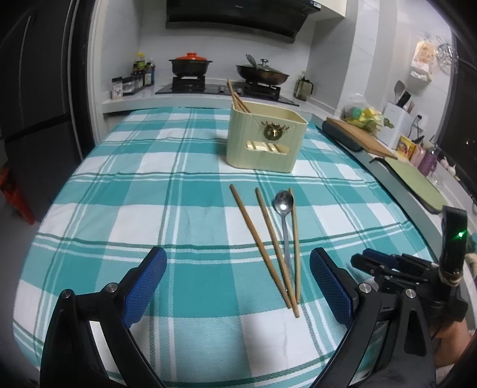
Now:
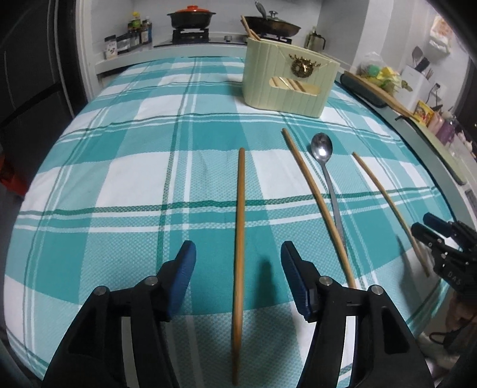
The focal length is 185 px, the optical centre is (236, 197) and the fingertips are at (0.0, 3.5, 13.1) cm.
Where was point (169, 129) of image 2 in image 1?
[164, 185]
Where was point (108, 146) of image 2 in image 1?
[117, 193]
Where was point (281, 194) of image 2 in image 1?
[243, 241]
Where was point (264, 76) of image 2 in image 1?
[241, 141]
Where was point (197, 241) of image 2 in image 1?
[179, 271]
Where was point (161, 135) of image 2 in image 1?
[158, 191]
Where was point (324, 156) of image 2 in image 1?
[285, 210]
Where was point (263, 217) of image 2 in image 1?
[227, 258]
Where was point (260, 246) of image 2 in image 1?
[222, 277]
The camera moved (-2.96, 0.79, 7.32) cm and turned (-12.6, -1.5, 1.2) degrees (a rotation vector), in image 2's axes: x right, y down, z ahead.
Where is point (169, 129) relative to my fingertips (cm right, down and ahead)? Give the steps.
Match in image 1: (164, 185)
Lens distortion: too large to triangulate
Estimated depth ≈ 23.4 cm
Right of the camera ≈ -9.4 cm
Down from the camera ≈ -9.6 cm
From the fingertips = (right, down, depth) - fingertips = (-9.4, -9.6, 23.4) - (0.0, 3.5, 13.1) = (-9.4, -13.1, 10.3) cm
Between the fingers? no
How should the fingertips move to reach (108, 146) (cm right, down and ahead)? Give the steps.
Match in image 1: (117, 193)
Lens distortion: too large to triangulate
Estimated depth ≈ 20.4 cm
Right of the camera ≈ -17.8 cm
Down from the camera ≈ -7.2 cm
From the fingertips = (right, down, depth) - fingertips = (-17.8, -7.2, 20.4) - (0.0, 3.5, 13.1) = (-17.8, -10.7, 7.3) cm
Between the fingers? no
